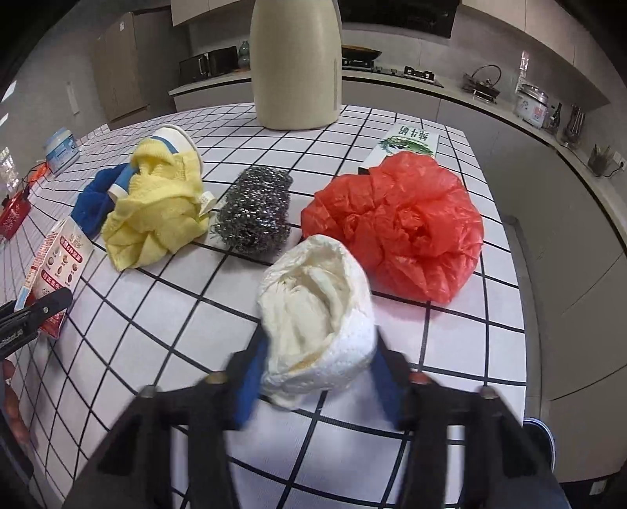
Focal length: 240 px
Input: Is the separation between the spot at pixel x=404, y=74 and the camera under 1700mm? (yes/no)
Output: yes
Input: Find the real distance, not the image one, between the spot at pixel x=229, y=253 and the spot at pixel x=404, y=74. Give it in mm. Just the number.
Output: 1610
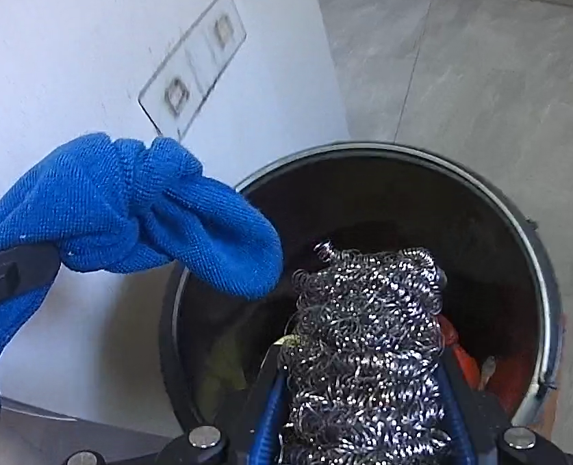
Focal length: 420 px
Input: Is the separation between the spot at pixel x=508, y=147 and the camera under 2000mm? (yes/no)
Output: yes
Input: Find the real distance, not the image one, between the spot at pixel x=387, y=83 and the spot at pixel x=508, y=147. Give it in mm. Just the number.
Output: 434
